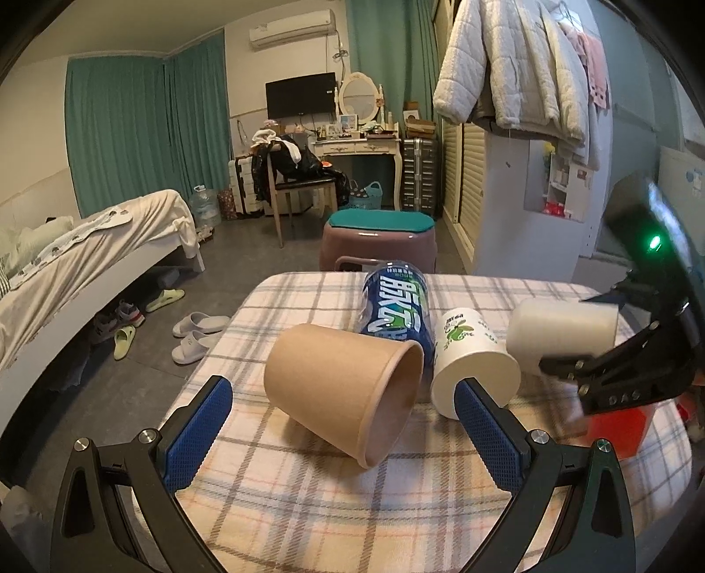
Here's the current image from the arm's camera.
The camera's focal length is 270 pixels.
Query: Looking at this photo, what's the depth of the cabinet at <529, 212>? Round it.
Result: The cabinet at <529, 212> lies at roughly 97 cm from the camera.
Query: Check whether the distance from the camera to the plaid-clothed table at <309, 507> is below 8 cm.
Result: No
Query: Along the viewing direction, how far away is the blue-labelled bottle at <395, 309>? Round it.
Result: Seen from the camera, the blue-labelled bottle at <395, 309> lies at a depth of 22 cm.
